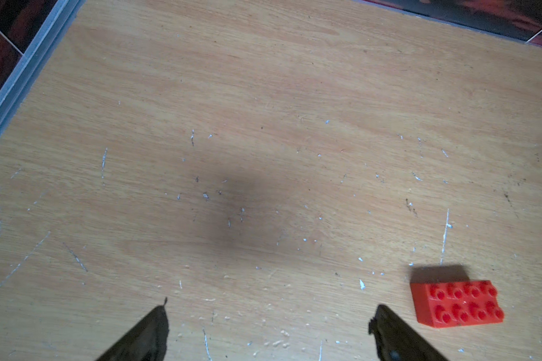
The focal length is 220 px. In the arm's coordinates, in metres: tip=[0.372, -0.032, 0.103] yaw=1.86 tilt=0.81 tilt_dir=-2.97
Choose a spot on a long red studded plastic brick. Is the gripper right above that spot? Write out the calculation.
Long red studded plastic brick: at (453, 304)
Going straight down, the gripper lands at: (251, 295)
Gap right in the image ≈ 0.170 m
Gap up in the image ≈ -0.006 m
Image right, in the arm's axes = (cos(yaw), sin(yaw)) = (cos(1.86), sin(1.86)) = (-0.285, 0.958)
Image up, in the arm's axes = (-sin(yaw), cos(yaw)) = (-0.958, -0.285)
Move = gap right × image right + gap up × image up = 0.170 × (-0.285, 0.958) + (-0.006) × (-0.958, -0.285) = (-0.043, 0.165) m
Target = tip + move = (0.372, -0.032) + (-0.043, 0.165) = (0.329, 0.133) m
Distance to move = √((-0.043)² + 0.165²) = 0.171 m
Lined up (within 0.02 m)? 0.171 ≥ 0.02, so no
